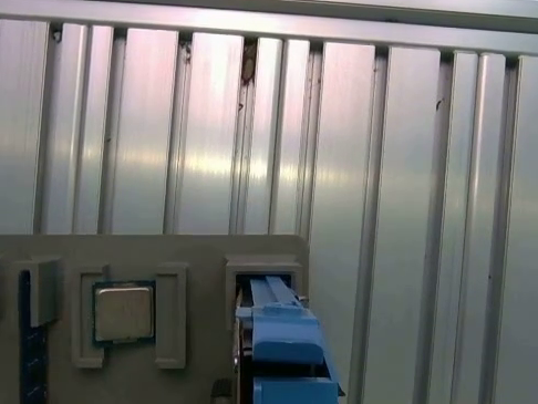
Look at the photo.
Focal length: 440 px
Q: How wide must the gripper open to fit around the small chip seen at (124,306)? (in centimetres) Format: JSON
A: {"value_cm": 3.3}
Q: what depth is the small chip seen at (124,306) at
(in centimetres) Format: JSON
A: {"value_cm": 24.9}
